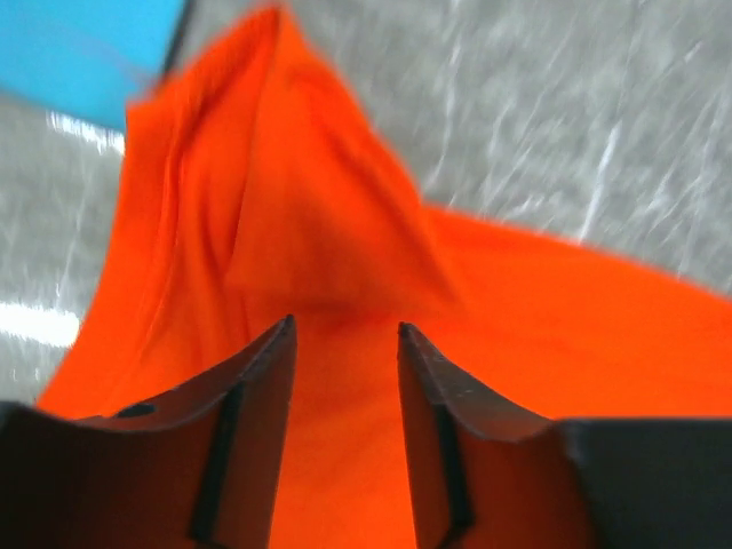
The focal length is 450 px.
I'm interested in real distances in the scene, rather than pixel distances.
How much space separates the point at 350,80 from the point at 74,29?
122 mm

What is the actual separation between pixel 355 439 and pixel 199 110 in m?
0.197

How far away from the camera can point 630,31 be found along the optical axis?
0.291 m

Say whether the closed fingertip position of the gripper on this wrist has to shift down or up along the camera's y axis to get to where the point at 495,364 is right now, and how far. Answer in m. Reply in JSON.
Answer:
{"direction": "down", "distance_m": 0.039}

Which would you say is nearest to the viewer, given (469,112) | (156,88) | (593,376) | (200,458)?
(200,458)

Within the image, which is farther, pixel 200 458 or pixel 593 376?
pixel 593 376

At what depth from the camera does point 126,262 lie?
0.206 m

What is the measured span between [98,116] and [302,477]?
0.697ft

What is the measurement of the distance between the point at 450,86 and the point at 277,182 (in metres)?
0.118

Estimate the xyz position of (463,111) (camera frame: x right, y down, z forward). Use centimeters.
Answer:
(5.8, -9.6, 25.9)

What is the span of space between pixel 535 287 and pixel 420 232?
0.111 meters

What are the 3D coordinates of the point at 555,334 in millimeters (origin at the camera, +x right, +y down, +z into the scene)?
(130, 39, 304)

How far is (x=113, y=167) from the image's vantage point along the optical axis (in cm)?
20.2

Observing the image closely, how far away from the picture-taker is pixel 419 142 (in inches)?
9.94

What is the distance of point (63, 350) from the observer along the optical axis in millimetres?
208

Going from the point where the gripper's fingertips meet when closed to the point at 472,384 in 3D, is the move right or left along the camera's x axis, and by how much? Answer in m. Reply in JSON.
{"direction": "right", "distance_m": 0.028}

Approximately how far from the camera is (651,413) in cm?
34.0

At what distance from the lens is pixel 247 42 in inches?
7.90

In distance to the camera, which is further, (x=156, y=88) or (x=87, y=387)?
(x=87, y=387)

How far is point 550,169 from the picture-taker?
287mm

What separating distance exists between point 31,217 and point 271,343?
150 mm

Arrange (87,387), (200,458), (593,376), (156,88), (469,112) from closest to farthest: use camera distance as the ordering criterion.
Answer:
(200,458) < (156,88) < (87,387) < (469,112) < (593,376)

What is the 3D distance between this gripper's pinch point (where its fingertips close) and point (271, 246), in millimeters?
84

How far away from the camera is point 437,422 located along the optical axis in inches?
2.88

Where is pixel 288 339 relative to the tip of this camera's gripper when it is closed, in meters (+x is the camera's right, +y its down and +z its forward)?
(-0.016, 0.000, -0.017)

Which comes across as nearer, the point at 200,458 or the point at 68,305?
the point at 200,458

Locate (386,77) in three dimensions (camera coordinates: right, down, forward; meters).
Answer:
(0.012, -0.107, 0.239)
